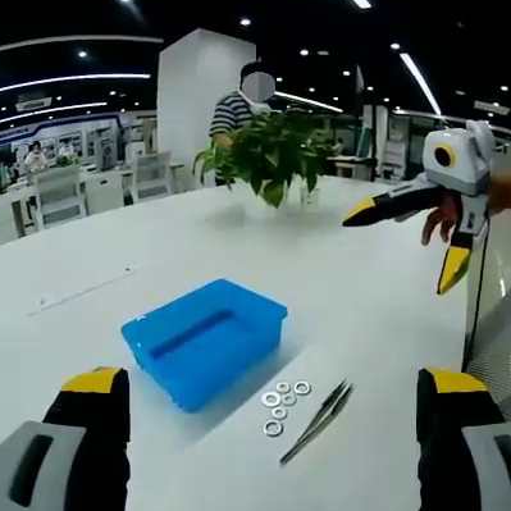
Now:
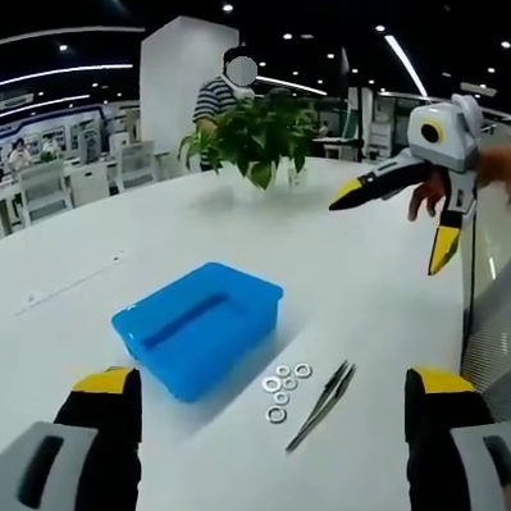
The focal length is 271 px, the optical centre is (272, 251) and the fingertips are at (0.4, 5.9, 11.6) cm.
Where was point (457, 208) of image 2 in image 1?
[468, 229]
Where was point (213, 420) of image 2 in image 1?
[213, 430]
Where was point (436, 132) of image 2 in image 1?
[448, 156]
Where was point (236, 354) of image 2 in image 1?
[239, 368]
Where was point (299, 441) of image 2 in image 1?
[294, 453]
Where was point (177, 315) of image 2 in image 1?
[185, 328]
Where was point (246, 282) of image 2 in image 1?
[252, 300]
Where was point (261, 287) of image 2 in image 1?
[267, 306]
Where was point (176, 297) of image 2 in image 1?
[184, 311]
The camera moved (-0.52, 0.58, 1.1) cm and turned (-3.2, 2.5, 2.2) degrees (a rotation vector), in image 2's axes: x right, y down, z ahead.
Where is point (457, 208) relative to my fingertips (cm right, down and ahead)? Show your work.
In image 1: (468, 229)
Lens distortion: too large to triangulate
Depth ≈ 22.0 cm
Right of the camera ≈ 18.3 cm
Down from the camera ≈ -4.3 cm
Offset = (right, down, depth) - fingertips = (18.3, -4.3, 22.0) - (0.4, 5.9, 11.6) = (17.9, -10.2, 10.4) cm
If I closed now, would that point be between the fingertips? no
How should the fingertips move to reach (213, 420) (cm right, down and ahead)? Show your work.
In image 1: (213, 430)
Lens distortion: too large to triangulate
Depth ≈ 20.8 cm
Right of the camera ≈ -5.4 cm
Down from the camera ≈ 15.4 cm
Offset = (right, down, depth) - fingertips = (-5.4, 15.4, 20.8) - (0.4, 5.9, 11.6) = (-5.8, 9.5, 9.2) cm
If I closed now, would that point be between the fingertips? no
